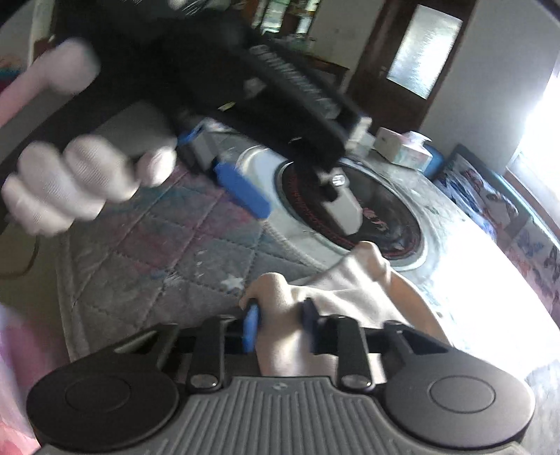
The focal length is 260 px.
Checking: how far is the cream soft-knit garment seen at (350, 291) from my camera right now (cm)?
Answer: 19.3 centimetres
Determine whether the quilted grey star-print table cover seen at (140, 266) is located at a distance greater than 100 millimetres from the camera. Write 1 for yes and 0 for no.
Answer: 1
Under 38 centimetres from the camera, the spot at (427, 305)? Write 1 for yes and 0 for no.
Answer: 1
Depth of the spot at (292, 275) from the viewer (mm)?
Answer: 225 millimetres
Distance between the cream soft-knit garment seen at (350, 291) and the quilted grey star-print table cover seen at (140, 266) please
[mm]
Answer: 164 millimetres
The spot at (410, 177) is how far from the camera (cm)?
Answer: 51.3 centimetres
